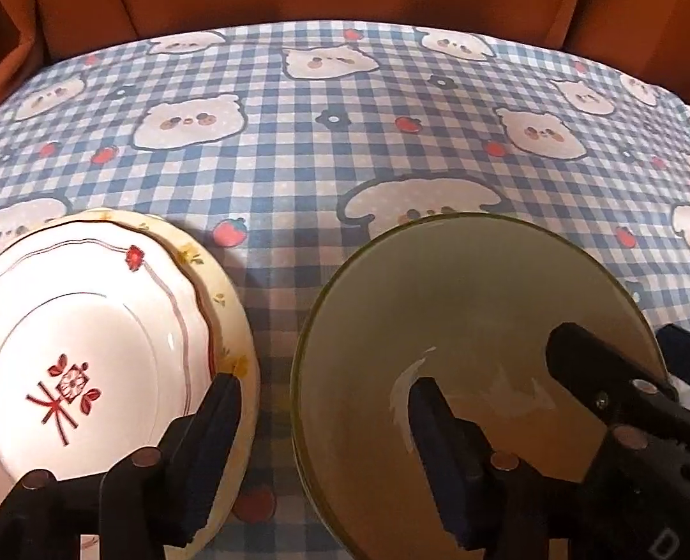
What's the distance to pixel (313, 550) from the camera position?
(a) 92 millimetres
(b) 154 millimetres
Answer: (b) 154 millimetres
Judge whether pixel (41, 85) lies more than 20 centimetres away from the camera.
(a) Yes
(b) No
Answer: (a) Yes
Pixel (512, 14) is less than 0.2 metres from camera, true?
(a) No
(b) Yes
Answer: (a) No
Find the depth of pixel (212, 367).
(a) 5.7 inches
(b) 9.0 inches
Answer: (a) 5.7 inches
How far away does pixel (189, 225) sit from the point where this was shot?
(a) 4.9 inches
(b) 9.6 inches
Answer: (b) 9.6 inches
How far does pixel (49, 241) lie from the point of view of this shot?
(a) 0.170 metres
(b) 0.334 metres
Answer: (a) 0.170 metres
